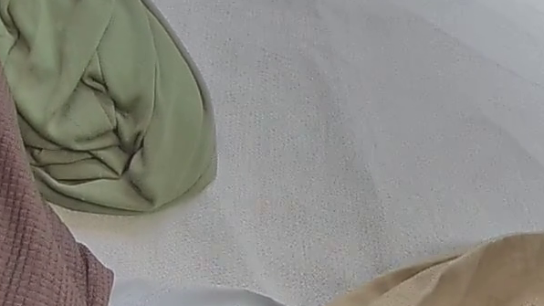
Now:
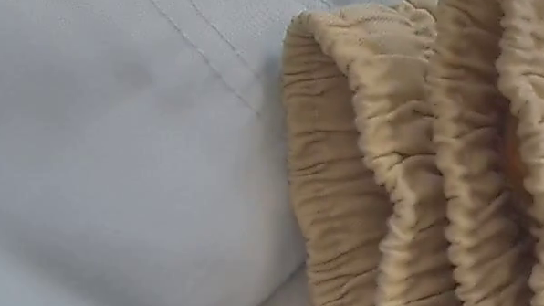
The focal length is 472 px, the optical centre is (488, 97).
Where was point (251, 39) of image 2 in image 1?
out of view
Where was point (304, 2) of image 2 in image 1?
out of view
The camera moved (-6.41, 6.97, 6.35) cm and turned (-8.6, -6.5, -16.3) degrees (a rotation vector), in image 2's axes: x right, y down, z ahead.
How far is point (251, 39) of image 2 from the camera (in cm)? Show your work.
In image 1: out of view, so can't triangulate
Depth by eye: about 8.2 cm
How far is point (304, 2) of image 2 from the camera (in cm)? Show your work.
In image 1: out of view, so can't triangulate
Depth by eye: about 9.9 cm
